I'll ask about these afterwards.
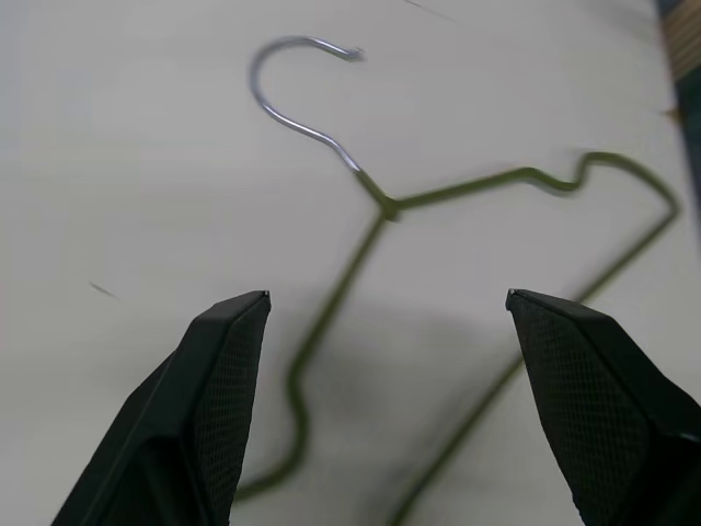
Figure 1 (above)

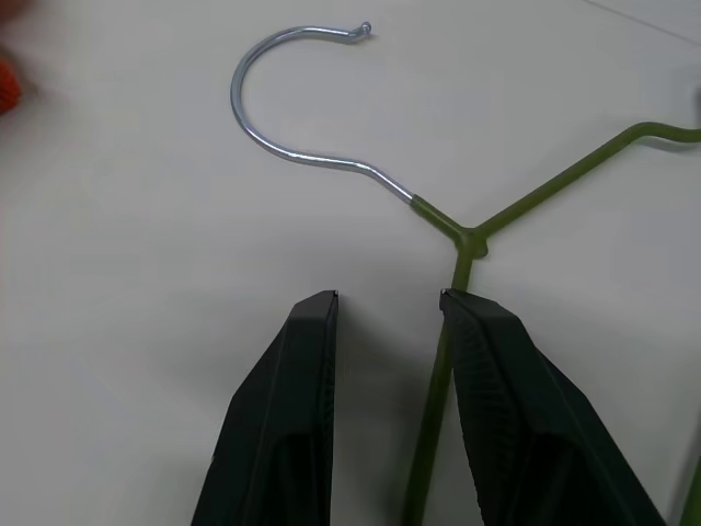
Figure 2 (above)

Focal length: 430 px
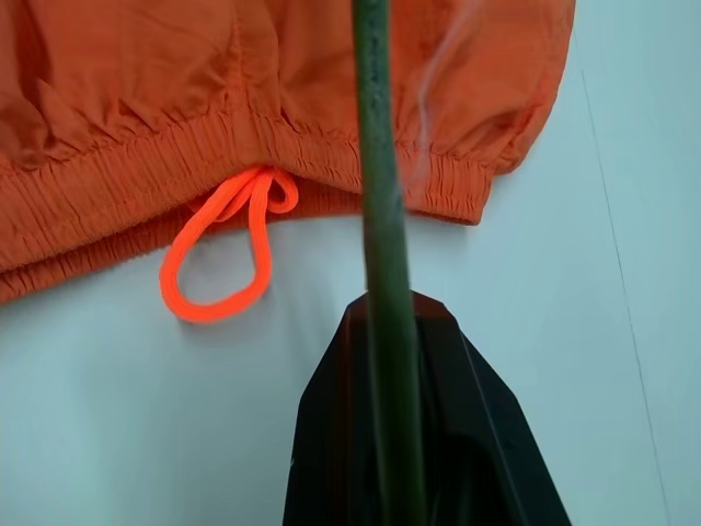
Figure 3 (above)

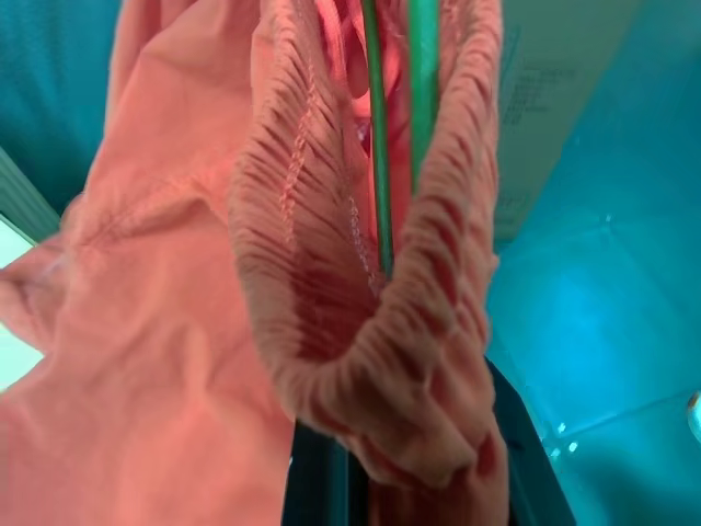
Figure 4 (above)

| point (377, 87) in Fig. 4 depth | 92 millimeters |
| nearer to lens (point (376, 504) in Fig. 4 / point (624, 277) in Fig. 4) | point (376, 504) in Fig. 4 |
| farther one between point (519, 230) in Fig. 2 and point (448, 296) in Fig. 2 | point (519, 230) in Fig. 2 |
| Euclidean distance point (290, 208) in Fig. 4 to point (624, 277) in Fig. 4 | 1000 millimeters |
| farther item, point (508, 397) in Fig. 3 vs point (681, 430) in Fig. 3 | point (681, 430) in Fig. 3 |
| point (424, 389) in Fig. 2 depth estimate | 103 millimeters |
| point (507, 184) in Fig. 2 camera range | 128 millimeters |
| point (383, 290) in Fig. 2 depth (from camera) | 112 millimeters |
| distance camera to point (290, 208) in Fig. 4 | 74 millimeters |
